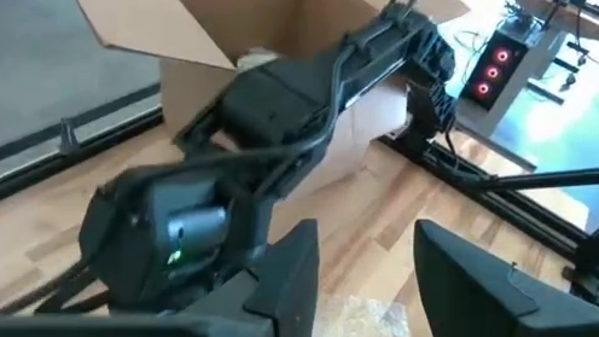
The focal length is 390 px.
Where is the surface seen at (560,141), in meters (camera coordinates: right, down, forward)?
(1.600, -0.163, 2.251)

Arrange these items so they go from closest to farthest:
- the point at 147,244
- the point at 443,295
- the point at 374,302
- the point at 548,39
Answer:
the point at 443,295
the point at 147,244
the point at 374,302
the point at 548,39

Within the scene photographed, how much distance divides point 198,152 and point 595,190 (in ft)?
7.91

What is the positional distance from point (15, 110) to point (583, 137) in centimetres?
310.8

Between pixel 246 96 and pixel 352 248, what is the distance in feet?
1.27

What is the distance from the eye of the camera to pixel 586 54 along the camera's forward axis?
2.80m

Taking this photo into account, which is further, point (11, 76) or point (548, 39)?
point (11, 76)

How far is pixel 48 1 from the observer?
253.0cm

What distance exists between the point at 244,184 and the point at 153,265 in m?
0.07

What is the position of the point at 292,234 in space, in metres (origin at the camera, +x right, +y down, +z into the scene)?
(-0.001, 0.016, 0.092)

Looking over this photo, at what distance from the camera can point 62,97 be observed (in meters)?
1.96

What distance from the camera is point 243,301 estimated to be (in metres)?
0.06

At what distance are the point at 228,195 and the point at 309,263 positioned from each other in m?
0.18

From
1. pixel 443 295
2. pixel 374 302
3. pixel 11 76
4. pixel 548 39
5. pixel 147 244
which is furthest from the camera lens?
pixel 11 76

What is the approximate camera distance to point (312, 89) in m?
0.28

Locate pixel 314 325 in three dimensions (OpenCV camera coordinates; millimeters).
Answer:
(20, 204, 504)

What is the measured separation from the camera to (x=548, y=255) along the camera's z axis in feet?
2.12

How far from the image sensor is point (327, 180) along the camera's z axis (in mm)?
661

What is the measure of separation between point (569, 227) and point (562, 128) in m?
2.09

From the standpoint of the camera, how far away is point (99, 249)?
0.24 metres

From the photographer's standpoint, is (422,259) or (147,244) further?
(147,244)

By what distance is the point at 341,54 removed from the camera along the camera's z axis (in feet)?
1.04

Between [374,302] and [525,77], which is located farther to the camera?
[525,77]
